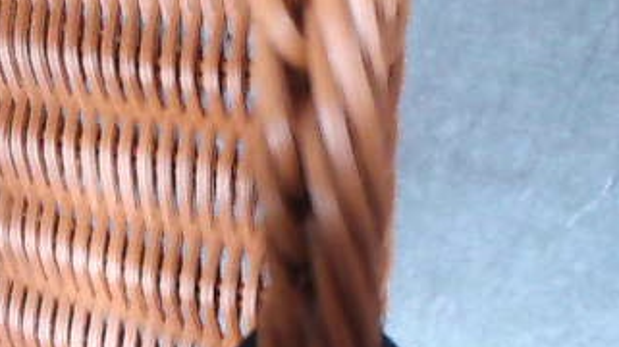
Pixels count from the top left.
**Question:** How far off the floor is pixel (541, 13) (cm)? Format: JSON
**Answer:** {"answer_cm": 0.0}

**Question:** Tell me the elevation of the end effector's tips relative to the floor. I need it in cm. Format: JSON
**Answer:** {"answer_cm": 19.9}

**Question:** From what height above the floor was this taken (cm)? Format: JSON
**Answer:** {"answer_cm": 32.7}

